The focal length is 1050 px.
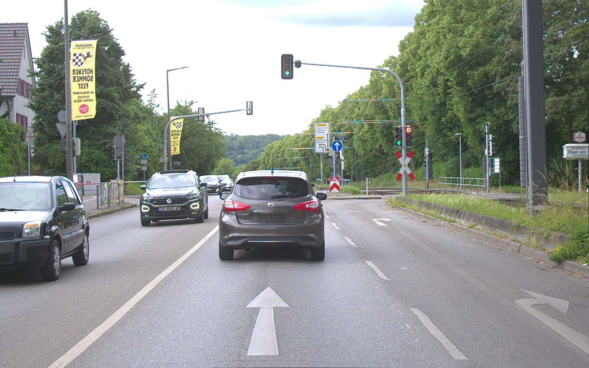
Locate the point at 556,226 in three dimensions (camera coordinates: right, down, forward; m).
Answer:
(5.06, 0.88, 20.14)

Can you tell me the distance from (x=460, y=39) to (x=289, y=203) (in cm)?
5612

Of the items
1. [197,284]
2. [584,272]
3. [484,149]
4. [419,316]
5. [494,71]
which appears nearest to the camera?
[419,316]

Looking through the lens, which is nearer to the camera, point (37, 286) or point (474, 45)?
point (37, 286)

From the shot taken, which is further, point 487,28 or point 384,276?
point 487,28

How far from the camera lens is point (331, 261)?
17162 mm

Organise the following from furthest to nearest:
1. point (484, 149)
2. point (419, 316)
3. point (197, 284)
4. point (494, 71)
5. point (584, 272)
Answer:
point (484, 149), point (494, 71), point (584, 272), point (197, 284), point (419, 316)

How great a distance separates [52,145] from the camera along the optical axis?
69.2 metres

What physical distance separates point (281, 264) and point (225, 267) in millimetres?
978

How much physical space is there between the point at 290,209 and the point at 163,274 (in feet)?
7.78

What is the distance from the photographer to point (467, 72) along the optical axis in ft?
230

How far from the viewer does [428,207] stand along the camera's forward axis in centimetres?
3555

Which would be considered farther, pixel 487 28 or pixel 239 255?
pixel 487 28

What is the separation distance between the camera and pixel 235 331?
9.76 meters

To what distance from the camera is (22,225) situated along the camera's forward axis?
15.1m

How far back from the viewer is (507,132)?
230 ft

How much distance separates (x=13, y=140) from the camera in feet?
141

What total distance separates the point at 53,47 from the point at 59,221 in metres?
56.2

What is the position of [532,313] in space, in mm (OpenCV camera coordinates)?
(2544, 1408, 11144)

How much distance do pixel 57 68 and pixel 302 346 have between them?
61.7 m

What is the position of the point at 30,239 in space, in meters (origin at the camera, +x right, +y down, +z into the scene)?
(-3.74, 0.85, 15.02)

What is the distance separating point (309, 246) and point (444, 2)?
199 feet

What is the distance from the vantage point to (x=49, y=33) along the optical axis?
70.8 metres
